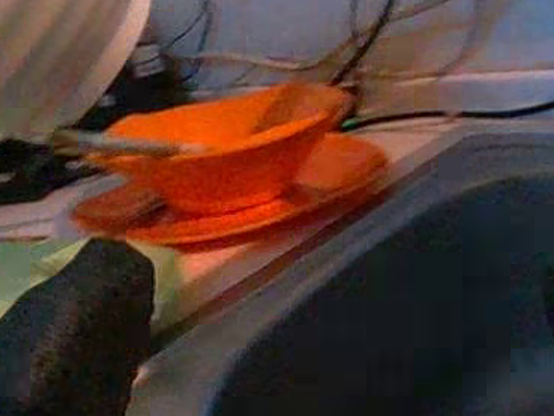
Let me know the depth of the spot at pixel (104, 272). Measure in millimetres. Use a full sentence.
In camera coordinates, the spot at pixel (104, 272) has a depth of 86 mm.

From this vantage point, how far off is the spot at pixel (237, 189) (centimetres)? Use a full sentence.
The range from the camera to the spot at pixel (237, 189) is 39.2 cm.

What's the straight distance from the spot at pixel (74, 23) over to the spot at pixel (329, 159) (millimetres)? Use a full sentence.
Between the spot at pixel (74, 23) and the spot at pixel (329, 159), the distance is 290 mm.

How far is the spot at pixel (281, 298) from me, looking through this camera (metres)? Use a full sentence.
The spot at pixel (281, 298) is at a depth of 0.302 m.

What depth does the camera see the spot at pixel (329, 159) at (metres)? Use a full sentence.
The z-distance from the camera to the spot at pixel (329, 159) is 0.445 m.

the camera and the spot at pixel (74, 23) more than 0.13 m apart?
Yep.

